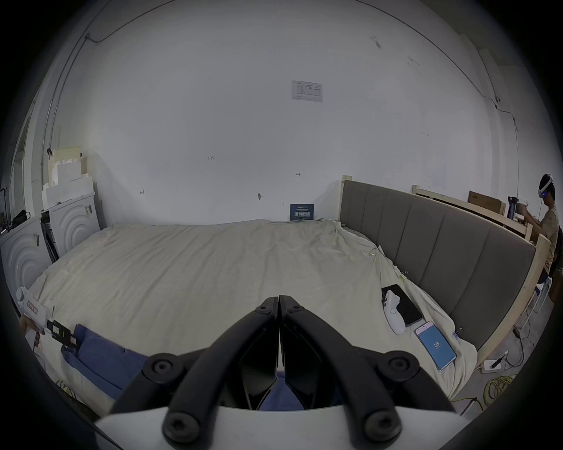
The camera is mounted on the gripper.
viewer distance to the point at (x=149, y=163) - 96.1 cm.
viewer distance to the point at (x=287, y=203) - 118.8 cm.
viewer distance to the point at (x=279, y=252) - 71.5 cm.
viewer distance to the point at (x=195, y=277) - 53.1 cm.
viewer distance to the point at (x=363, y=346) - 29.2 cm.
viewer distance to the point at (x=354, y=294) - 45.5 cm.
